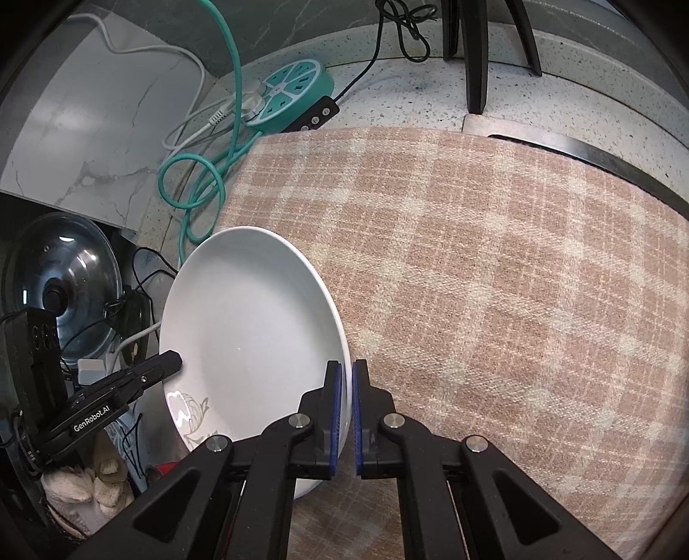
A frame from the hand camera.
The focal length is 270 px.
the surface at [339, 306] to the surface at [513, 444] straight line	4.7 in
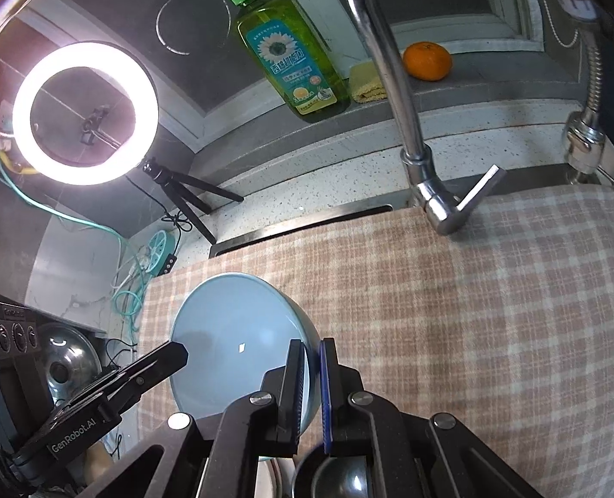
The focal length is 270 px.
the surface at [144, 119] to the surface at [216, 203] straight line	11.0 in
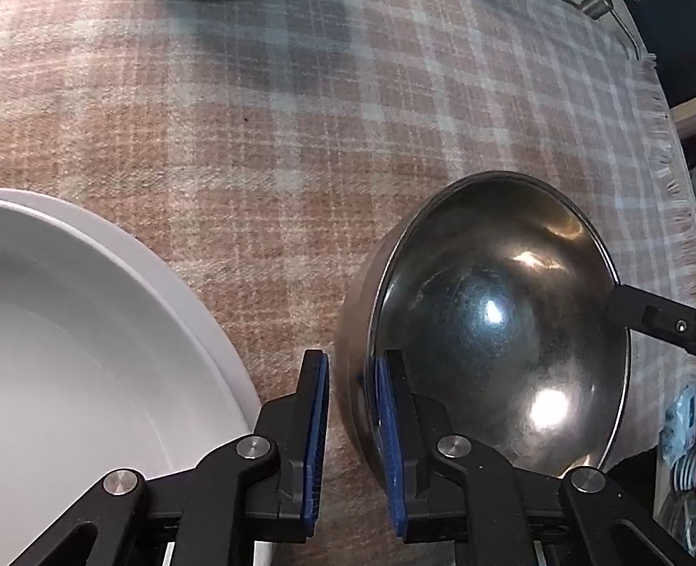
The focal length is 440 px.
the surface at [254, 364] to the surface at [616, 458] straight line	12.2 in
